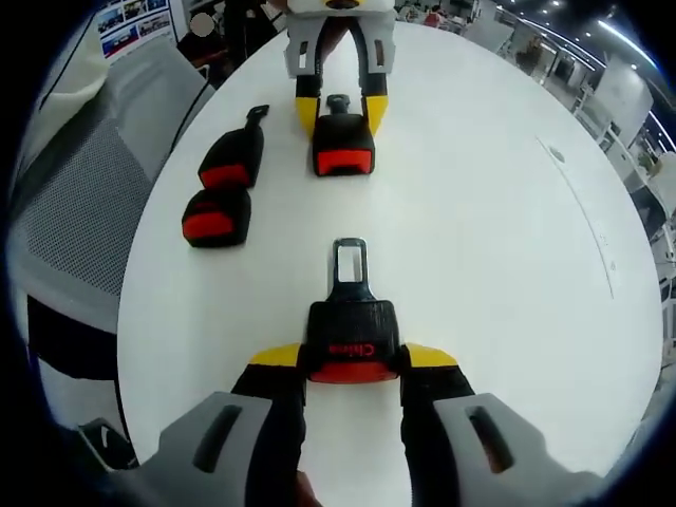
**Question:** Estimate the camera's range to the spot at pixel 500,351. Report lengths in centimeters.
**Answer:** Approximately 12.7 centimeters.

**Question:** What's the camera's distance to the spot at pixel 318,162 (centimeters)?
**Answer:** Approximately 17.2 centimeters.

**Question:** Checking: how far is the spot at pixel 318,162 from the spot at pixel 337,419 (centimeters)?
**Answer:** Approximately 18.8 centimeters.

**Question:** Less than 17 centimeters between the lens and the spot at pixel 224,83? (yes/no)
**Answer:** No.

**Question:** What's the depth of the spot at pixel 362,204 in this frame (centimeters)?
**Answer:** Approximately 17.9 centimeters.

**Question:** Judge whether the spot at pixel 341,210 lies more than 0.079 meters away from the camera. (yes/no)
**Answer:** Yes.

